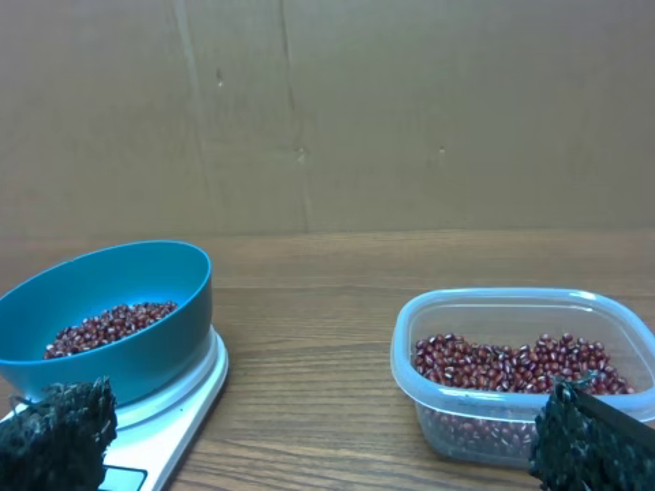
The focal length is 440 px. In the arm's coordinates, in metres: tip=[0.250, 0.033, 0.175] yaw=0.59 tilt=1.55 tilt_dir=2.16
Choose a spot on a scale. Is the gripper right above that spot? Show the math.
Scale: at (161, 420)
Going straight down, the gripper lands: below the image
Offset right in the image ~ -0.139 m
Offset up in the image ~ 0.158 m
Image right, in the arm's axes = (cos(yaw), sin(yaw)) = (cos(0.59), sin(0.59)) = (0.831, 0.556)
Image up, in the arm's axes = (-sin(yaw), cos(yaw)) = (-0.556, 0.831)
Move = offset right * image right + offset up * image up = -0.139 * (0.831, 0.556) + 0.158 * (-0.556, 0.831) = (-0.203, 0.054) m
Goal = tip + move = (0.250, 0.033) + (-0.203, 0.054) = (0.047, 0.087) m
Distance to move = sqrt((-0.203)**2 + 0.054**2) = 0.210 m
Lined up (within 0.02 m)? 0.210 >= 0.02, so no
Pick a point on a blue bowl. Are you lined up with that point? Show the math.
Blue bowl: at (158, 270)
Going straight down, the gripper lands: below the image
Offset right in the image ~ -0.173 m
Offset up in the image ~ 0.288 m
Image right, in the arm's axes = (cos(yaw), sin(yaw)) = (cos(0.59), sin(0.59)) = (0.831, 0.556)
Image up, in the arm's axes = (-sin(yaw), cos(yaw)) = (-0.556, 0.831)
Move = offset right * image right + offset up * image up = -0.173 * (0.831, 0.556) + 0.288 * (-0.556, 0.831) = (-0.304, 0.143) m
Goal = tip + move = (0.250, 0.033) + (-0.304, 0.143) = (-0.054, 0.176) m
Distance to move = sqrt((-0.304)**2 + 0.143**2) = 0.336 m
Lined up (within 0.02 m)? 0.336 >= 0.02, so no
